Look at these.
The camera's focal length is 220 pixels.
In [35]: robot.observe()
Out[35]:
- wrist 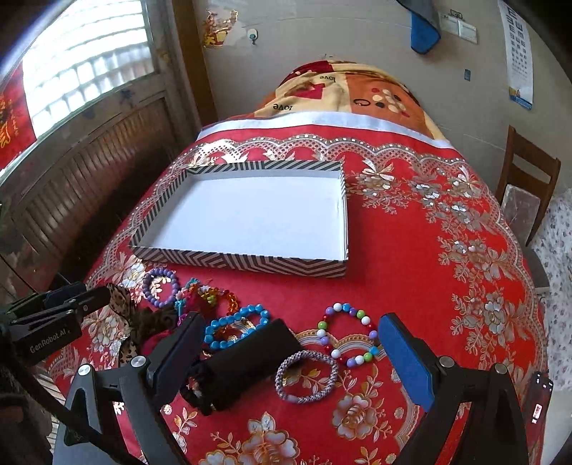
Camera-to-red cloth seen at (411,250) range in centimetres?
The camera is 27.9 cm from the red cloth seen at (411,250).
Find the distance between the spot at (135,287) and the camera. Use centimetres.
It's roughly 28.4 cm from the lens.
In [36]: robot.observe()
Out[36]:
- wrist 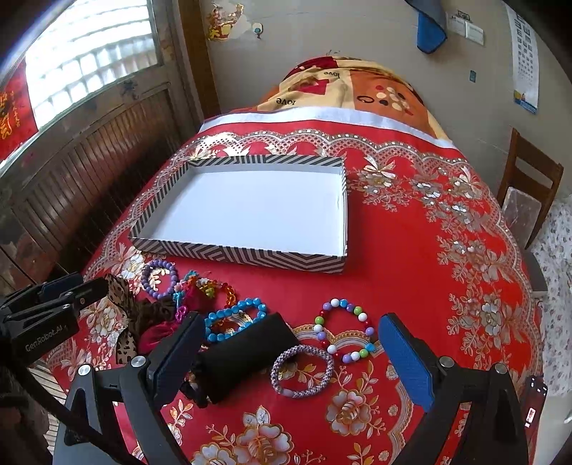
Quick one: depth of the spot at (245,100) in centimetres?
Roughly 74.5 cm from the viewpoint.
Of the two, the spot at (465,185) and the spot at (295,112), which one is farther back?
The spot at (295,112) is the more distant one.
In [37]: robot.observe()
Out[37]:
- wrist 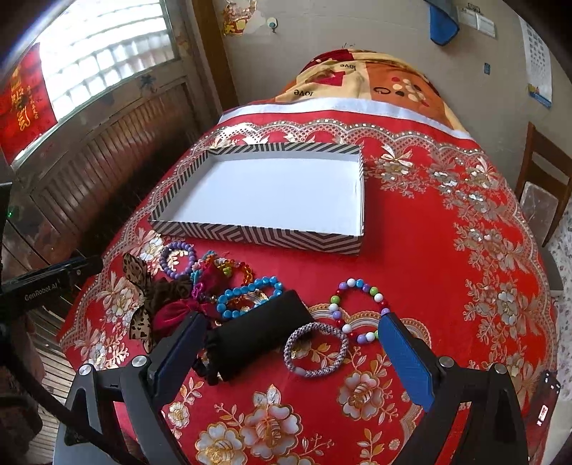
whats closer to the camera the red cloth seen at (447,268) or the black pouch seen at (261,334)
The black pouch is nearer.
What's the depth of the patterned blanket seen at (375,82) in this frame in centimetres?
The depth is 47.1 cm.
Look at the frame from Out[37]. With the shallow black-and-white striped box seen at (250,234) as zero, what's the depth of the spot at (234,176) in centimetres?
It's 12.8 cm farther away.
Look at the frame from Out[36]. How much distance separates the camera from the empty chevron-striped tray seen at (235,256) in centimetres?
Depth: 26.7 cm.
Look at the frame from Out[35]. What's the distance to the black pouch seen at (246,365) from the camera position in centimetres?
Somewhere near 18.5 cm.
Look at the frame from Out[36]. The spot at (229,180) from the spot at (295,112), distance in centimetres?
I'd say 26.3 cm.
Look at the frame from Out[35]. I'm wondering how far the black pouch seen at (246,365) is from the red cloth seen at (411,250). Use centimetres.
About 25.7 cm apart.
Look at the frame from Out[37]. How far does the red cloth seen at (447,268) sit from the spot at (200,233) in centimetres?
Best guess: 34.1 cm.
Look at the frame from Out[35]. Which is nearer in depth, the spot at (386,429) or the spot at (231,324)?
The closer one is the spot at (386,429).
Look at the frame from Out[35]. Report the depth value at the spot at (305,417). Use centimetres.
Depth: 16.9 cm.
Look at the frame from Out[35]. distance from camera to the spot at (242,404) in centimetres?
The depth is 18.1 cm.
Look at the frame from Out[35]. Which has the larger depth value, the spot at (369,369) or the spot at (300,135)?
I'd go with the spot at (300,135).
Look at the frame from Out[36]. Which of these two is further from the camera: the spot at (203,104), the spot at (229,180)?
the spot at (203,104)
